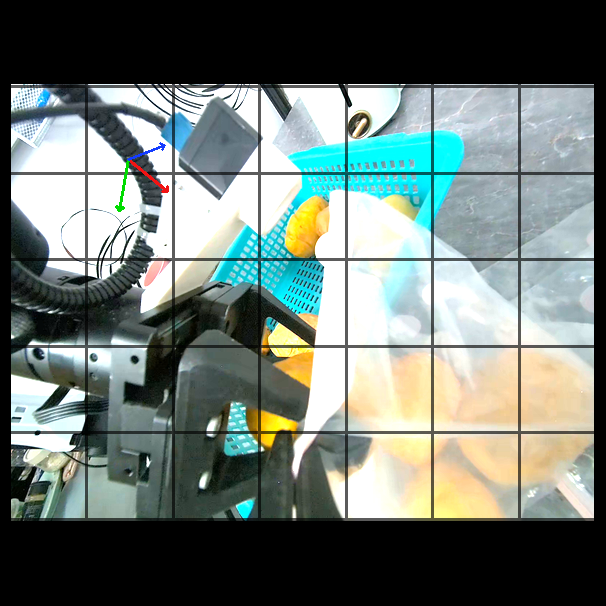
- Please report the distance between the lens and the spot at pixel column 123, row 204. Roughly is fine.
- Depth: 55 centimeters.
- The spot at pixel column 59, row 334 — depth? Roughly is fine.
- The depth is 11 centimeters.
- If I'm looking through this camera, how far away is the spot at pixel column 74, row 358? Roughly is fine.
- Roughly 11 centimeters from the viewpoint.
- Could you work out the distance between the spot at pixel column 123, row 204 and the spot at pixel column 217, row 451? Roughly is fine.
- They're about 65 centimeters apart.
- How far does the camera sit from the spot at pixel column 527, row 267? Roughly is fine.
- Approximately 23 centimeters.
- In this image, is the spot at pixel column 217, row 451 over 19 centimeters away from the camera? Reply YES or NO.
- NO
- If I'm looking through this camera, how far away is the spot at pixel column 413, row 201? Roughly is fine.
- The depth is 28 centimeters.
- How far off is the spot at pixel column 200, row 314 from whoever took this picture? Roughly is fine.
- Around 12 centimeters.
